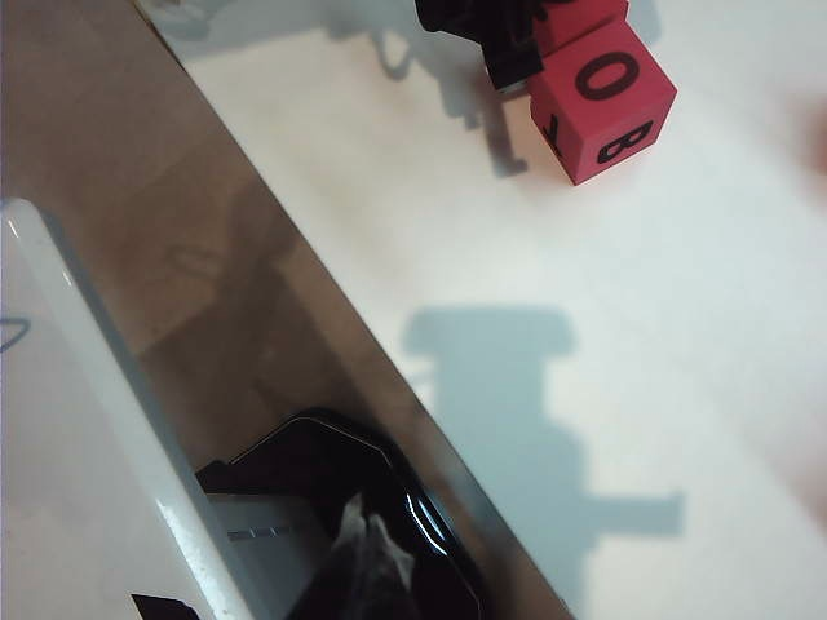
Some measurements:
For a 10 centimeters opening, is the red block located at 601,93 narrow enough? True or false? True
